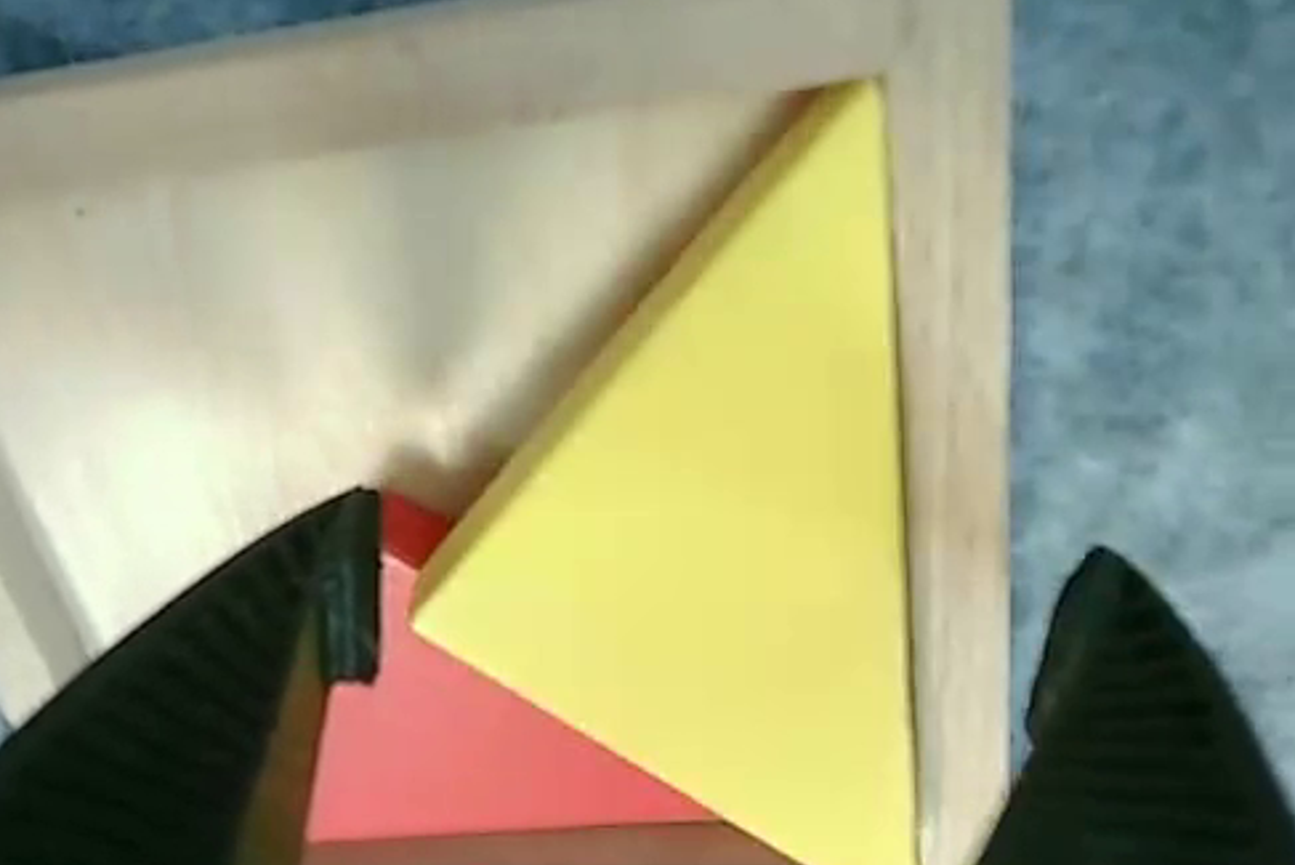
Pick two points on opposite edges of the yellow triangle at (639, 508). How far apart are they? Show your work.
Real size ≈ 4.4 cm
Edges: (467, 516), (903, 498)
Size in the image = √((903 - 467)² + (516 - 498)²) = 436 px
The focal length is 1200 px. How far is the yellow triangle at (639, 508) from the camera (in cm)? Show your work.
Distance = focal length × real size / size in the image = 1200 × 4.4 / 436 = 12.1 cm
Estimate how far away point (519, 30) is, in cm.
10.3
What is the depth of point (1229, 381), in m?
0.117
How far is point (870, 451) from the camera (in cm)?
11.6
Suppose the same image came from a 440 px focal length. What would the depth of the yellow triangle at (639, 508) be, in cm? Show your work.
Distance = focal length × real size / size in the image = 440 × 4.4 / 436 = 4.4 cm
